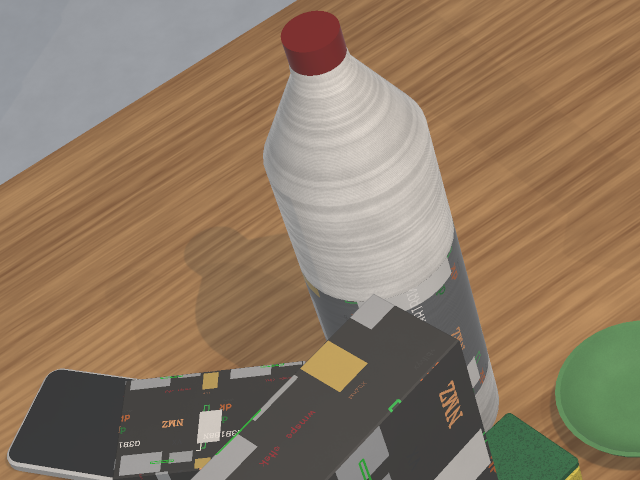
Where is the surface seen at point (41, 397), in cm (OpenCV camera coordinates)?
(-17.9, 10.1, 123.8)

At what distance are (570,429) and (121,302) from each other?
33.7 centimetres

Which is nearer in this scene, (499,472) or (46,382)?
(499,472)

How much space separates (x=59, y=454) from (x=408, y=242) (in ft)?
1.034

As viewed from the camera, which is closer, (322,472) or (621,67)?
(322,472)

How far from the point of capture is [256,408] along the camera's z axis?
973 millimetres

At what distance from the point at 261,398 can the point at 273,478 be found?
0.524ft

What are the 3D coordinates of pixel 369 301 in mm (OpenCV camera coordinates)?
(22, 28, 873)

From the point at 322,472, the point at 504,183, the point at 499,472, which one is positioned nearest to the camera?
the point at 322,472

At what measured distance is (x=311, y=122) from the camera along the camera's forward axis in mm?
964

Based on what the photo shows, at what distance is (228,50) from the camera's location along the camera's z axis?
1.437 m

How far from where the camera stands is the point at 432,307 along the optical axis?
1049mm

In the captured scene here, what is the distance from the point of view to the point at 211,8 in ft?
9.111

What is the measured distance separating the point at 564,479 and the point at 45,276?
0.415 m

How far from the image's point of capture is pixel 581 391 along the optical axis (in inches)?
44.96

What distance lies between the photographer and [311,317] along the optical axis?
48.90 inches

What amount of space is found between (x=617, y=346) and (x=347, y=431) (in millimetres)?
368

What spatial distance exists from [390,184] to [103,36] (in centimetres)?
186.7

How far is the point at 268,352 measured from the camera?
123.1 cm

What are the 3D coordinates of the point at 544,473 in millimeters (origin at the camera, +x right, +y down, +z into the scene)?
(127, 132, 1092)

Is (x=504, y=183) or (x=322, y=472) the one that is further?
(x=504, y=183)

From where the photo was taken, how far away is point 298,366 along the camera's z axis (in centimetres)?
98.5

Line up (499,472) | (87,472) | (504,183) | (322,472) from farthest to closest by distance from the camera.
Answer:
(504,183), (87,472), (499,472), (322,472)
